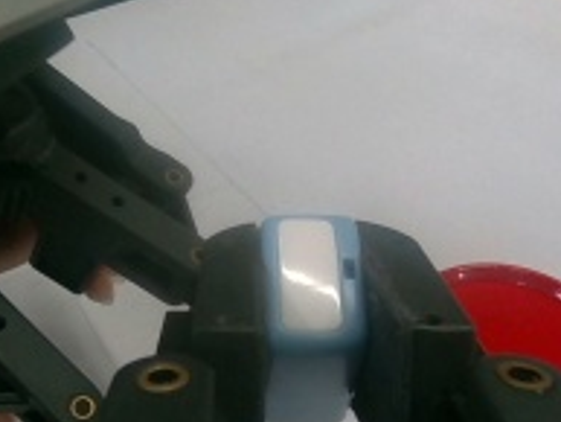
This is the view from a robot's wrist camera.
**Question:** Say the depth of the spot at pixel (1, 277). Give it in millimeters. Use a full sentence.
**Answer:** Along the camera's viewing axis, the spot at pixel (1, 277) is 269 millimeters out.

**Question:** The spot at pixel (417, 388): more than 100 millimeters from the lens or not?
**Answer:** nope

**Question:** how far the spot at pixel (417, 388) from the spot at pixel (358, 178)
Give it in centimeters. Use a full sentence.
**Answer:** The distance of the spot at pixel (417, 388) from the spot at pixel (358, 178) is about 23.9 centimeters.

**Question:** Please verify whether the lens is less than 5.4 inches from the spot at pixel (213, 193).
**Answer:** nope

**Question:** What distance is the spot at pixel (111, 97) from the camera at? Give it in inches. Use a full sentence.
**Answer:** Looking through the camera, the spot at pixel (111, 97) is about 15.0 inches away.

